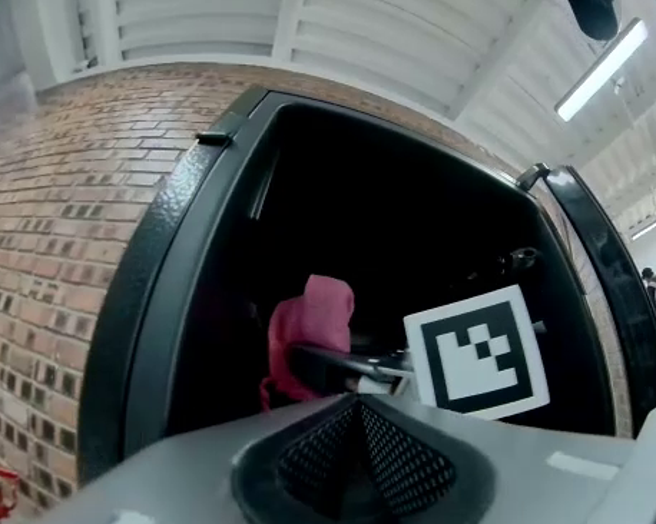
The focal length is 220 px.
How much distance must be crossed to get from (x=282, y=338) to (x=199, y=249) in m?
0.142

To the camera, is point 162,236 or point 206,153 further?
point 206,153

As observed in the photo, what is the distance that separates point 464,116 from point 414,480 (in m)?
2.275

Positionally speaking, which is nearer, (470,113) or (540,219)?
(540,219)

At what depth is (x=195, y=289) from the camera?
68 millimetres

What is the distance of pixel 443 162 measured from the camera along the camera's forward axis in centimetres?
17.9

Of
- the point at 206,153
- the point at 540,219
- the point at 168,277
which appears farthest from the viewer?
the point at 540,219

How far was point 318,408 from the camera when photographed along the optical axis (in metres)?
0.081

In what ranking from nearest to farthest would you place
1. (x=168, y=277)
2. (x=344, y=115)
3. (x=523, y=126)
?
1. (x=168, y=277)
2. (x=344, y=115)
3. (x=523, y=126)

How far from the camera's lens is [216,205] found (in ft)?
0.281

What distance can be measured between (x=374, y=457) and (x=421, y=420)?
0.136 ft

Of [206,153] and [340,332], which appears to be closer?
[206,153]

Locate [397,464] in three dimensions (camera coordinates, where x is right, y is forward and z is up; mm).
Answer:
(26, 62, -83)

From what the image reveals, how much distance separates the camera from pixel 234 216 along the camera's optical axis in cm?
10.2

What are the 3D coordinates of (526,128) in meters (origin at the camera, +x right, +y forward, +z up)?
(1.840, 1.430, 1.399)

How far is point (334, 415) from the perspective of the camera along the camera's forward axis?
8.0cm

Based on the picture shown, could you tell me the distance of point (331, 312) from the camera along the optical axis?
18.9cm

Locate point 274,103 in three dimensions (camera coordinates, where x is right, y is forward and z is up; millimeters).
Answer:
(-42, 144, 117)

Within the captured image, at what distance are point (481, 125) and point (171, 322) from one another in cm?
239.0

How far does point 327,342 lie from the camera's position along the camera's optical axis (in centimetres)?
17.7

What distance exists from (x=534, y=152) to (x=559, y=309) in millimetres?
2701

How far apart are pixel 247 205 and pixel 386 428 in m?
0.134

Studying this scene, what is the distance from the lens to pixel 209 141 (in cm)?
10.6
